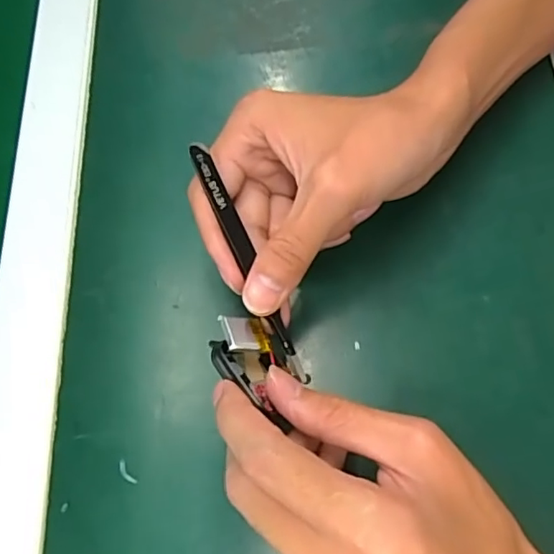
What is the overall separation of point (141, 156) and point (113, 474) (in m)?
0.186

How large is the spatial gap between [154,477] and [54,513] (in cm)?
5.0

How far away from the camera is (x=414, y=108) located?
10.30 inches

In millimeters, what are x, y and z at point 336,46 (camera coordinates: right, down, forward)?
(39, -152, 374)

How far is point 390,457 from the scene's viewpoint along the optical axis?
0.216 m

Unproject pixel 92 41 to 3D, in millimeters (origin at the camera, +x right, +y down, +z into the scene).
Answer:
(-122, -156, 377)

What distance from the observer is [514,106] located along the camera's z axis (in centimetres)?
33.4

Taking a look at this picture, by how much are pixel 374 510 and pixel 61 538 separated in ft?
0.552

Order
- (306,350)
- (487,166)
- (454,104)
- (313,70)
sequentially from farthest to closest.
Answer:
(313,70)
(487,166)
(306,350)
(454,104)

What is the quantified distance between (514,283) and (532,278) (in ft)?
0.036

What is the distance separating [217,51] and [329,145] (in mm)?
165

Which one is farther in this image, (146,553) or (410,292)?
(410,292)

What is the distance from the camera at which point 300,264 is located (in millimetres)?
249

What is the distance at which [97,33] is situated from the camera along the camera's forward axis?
1.250 ft

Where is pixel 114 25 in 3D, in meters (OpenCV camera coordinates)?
(-0.110, -0.170, 0.383)

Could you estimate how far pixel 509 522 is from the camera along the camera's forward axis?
0.219 meters

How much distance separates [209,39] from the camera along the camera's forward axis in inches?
14.92

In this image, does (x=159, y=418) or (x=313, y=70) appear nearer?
(x=159, y=418)

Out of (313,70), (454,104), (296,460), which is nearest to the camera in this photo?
(296,460)

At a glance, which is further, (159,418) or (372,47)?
(372,47)

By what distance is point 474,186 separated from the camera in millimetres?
327

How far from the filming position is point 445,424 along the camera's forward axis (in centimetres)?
28.7

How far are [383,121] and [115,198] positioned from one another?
0.550 ft
